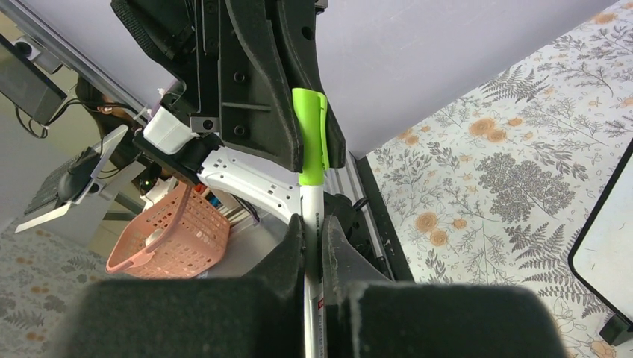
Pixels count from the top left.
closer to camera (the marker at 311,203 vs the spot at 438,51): the marker at 311,203
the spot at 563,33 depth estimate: 680 millimetres
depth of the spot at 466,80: 726 millimetres
